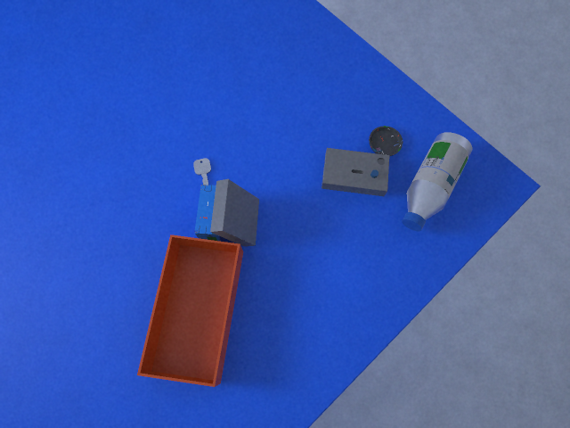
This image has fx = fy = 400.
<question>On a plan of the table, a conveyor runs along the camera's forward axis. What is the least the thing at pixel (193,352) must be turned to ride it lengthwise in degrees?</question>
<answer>7</answer>
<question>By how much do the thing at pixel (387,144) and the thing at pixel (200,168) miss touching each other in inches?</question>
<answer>10.1</answer>
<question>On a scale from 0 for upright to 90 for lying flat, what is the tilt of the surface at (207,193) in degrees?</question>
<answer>90</answer>
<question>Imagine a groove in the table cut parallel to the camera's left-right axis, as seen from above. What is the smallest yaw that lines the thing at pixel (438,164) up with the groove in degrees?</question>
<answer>59</answer>
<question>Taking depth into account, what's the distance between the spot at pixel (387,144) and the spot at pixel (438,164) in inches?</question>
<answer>3.9</answer>
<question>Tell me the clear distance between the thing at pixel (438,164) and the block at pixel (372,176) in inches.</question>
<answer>1.1</answer>
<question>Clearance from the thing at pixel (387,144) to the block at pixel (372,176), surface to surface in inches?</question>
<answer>0.2</answer>
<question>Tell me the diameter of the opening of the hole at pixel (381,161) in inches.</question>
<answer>0.5</answer>
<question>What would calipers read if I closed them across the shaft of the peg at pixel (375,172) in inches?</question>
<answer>0.4</answer>
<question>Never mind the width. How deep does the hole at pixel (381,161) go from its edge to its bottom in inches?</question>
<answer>0.2</answer>
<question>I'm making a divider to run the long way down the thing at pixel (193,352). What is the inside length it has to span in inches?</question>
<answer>6.9</answer>
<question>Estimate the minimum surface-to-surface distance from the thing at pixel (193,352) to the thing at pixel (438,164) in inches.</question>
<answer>9.3</answer>
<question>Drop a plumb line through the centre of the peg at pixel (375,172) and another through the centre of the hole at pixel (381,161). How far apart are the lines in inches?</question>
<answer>1.0</answer>
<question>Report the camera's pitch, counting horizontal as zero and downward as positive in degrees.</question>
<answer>71</answer>
